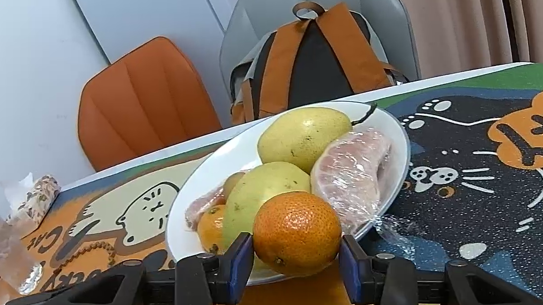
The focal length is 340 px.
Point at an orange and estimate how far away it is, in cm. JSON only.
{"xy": [297, 229], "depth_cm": 12.9}
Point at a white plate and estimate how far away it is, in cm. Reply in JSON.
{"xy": [239, 154], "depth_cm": 33.4}
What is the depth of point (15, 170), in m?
0.713
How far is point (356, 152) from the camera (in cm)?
22.9
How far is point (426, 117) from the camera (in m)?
0.314
